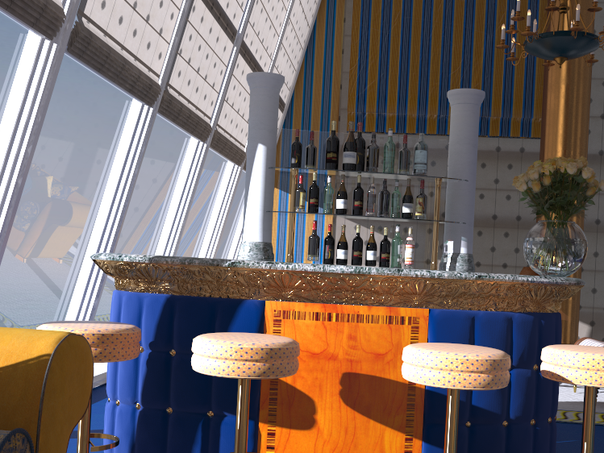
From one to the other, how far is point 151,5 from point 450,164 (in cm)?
224

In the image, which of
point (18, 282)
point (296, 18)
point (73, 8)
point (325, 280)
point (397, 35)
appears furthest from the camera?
point (18, 282)

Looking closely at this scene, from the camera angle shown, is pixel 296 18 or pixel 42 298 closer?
pixel 296 18

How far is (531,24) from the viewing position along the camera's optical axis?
368 inches

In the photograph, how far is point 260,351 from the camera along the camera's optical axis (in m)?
2.42

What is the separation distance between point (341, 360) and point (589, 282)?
7175 millimetres

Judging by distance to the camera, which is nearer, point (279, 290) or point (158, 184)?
point (279, 290)

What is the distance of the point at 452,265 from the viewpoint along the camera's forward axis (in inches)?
172

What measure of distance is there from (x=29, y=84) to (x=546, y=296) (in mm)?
2815

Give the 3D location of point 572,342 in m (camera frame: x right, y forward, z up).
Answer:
(2.88, 7.51, -1.24)

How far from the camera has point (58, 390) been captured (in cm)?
183

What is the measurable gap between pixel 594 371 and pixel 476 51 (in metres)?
7.46

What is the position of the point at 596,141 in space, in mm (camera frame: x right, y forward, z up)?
(3844, 9310, 1110)

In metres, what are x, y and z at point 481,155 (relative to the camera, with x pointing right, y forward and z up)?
(2.38, 9.49, 0.94)

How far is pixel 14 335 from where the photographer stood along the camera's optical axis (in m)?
1.90

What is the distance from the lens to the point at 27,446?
172cm

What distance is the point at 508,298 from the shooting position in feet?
10.2

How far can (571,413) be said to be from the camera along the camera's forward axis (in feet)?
18.0

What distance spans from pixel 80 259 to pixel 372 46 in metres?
18.8

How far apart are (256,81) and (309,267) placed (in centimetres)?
177

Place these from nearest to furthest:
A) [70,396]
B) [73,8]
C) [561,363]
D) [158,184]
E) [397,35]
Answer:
[70,396] → [561,363] → [73,8] → [397,35] → [158,184]

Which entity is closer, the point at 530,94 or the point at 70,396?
the point at 70,396

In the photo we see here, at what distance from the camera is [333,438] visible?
2.97 m
